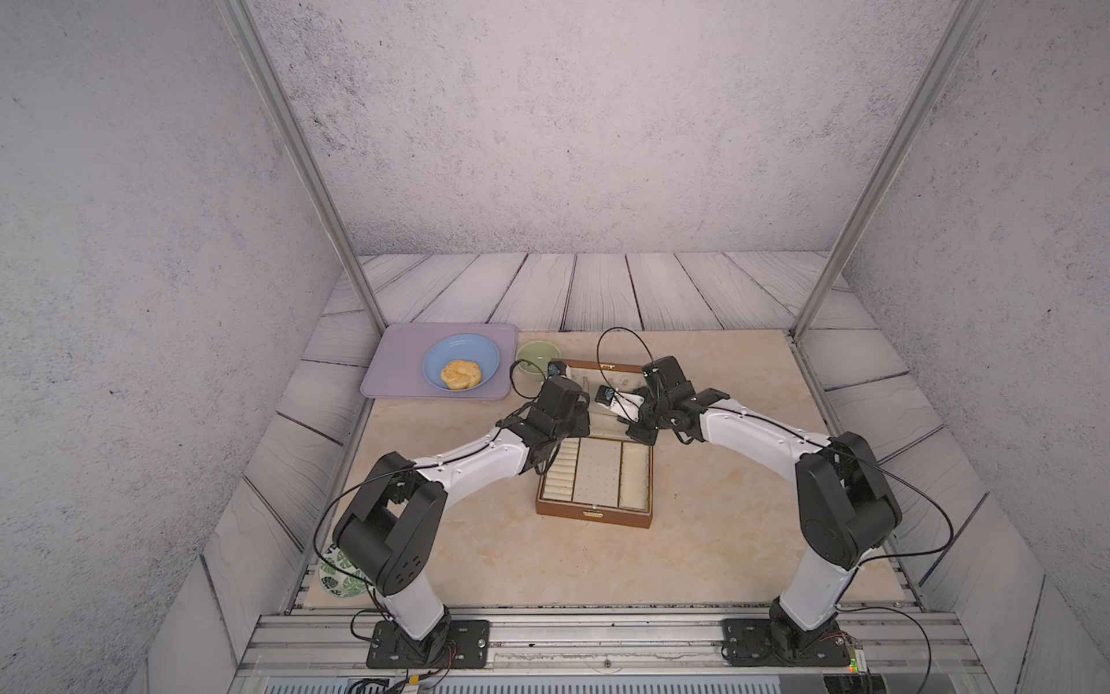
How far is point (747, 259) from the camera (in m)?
1.093
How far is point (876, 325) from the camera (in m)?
0.966
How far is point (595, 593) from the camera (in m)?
0.804
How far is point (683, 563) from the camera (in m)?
0.842
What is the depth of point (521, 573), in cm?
82.3
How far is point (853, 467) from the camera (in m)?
0.520
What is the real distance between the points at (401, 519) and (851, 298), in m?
1.074
